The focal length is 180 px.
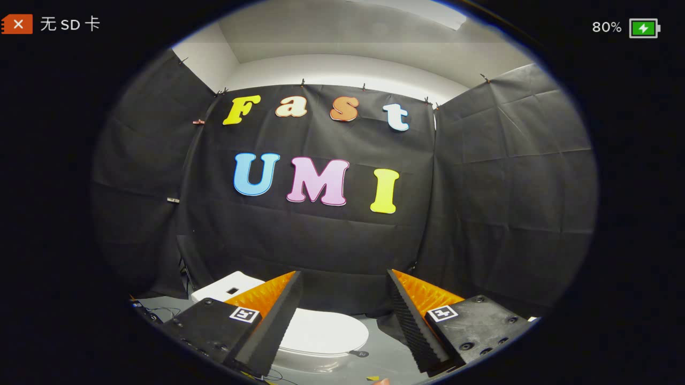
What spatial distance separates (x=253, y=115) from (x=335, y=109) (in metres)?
0.603

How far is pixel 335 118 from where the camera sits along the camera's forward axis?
1.065 meters

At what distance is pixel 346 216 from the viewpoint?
100.2cm

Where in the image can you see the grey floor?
(385,358)

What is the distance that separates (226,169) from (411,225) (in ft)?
4.207

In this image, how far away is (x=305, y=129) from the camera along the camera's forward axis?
3.401ft

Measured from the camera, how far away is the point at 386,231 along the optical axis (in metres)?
1.025

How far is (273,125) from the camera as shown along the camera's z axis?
101.7 centimetres

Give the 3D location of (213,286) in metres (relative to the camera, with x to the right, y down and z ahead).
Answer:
(-0.532, 0.396, 0.454)

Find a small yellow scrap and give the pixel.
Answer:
(373, 378)

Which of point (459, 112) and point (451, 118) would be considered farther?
point (451, 118)

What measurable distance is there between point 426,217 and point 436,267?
1.260 ft

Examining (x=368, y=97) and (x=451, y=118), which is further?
(x=368, y=97)

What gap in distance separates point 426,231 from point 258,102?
1.623 metres

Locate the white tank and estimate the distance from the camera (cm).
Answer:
[227, 287], 50.1 cm

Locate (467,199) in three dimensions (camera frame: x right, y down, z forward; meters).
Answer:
(0.653, 0.000, 0.795)

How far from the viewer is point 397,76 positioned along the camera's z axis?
1.195 m

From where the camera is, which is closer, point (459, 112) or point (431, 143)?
point (459, 112)

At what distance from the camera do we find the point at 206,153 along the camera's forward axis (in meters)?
0.923

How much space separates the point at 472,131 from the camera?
0.766 meters
